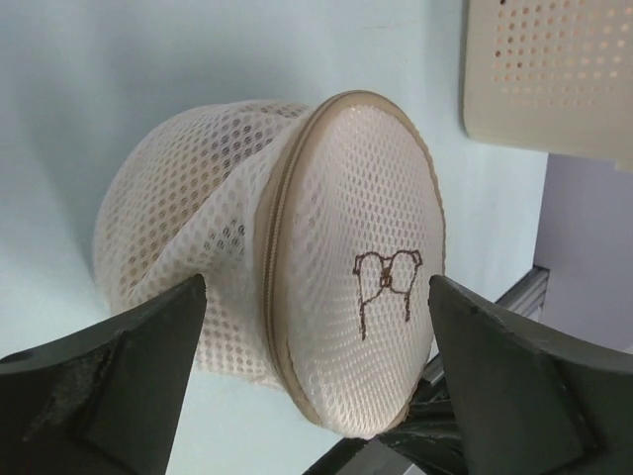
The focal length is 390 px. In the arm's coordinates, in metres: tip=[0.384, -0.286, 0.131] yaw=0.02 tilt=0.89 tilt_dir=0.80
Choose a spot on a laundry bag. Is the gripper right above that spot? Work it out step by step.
Laundry bag: at (336, 247)
Spot straight below the gripper: (315, 278)
Gap right in the picture ~ 0.007 m
Gap up in the picture ~ 0.012 m
Picture right, in the arm's axes = (cos(yaw), sin(yaw)) = (cos(0.02), sin(0.02)) = (1.000, 0.020)
Picture up, in the arm's axes = (-sin(yaw), cos(yaw)) = (-0.020, 1.000)
Move = gap right * picture right + gap up * picture up = 0.007 * (1.000, 0.020) + 0.012 * (-0.020, 1.000) = (0.007, 0.012) m
Target = tip + move = (0.384, -0.286) + (0.007, 0.012) = (0.391, -0.274) m
Distance to move = sqrt(0.007**2 + 0.012**2) = 0.014 m
Lined up (within 0.02 m)? 0.014 < 0.02, so yes
